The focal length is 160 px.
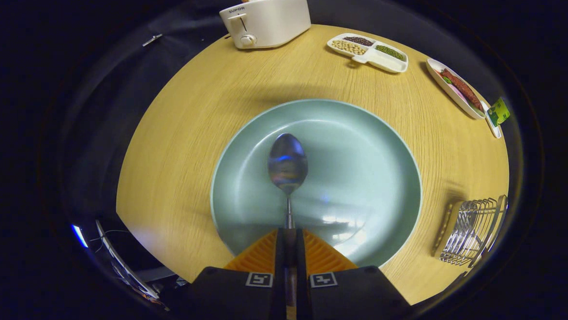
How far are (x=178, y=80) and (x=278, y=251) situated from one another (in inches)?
17.79

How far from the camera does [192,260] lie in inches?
5.62

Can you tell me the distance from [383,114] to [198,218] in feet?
0.895

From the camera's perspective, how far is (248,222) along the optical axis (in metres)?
0.137

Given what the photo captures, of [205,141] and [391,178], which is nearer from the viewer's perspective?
[391,178]

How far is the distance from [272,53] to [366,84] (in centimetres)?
19.5

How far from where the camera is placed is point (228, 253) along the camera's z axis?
0.141 m

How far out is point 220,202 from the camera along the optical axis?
13.2 cm

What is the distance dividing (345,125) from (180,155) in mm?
221

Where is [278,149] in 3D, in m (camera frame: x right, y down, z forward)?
(-0.005, -0.011, 0.146)

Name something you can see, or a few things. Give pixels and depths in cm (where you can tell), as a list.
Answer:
- wire cutlery holder (472,231)
- white toaster (264,21)
- pale green plate (366,149): 14.6 cm
- metal spoon (287,163): 14.0 cm
- round wooden table (187,134): 20.6 cm

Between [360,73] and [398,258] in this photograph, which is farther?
[360,73]

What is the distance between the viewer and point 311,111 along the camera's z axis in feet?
0.511

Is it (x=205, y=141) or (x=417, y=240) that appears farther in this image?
(x=205, y=141)

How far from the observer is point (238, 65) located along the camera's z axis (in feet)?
0.810

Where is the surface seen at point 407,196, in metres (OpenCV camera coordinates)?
(0.120, 0.038, 0.116)

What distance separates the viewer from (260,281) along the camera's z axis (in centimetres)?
5.3

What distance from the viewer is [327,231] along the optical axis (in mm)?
129
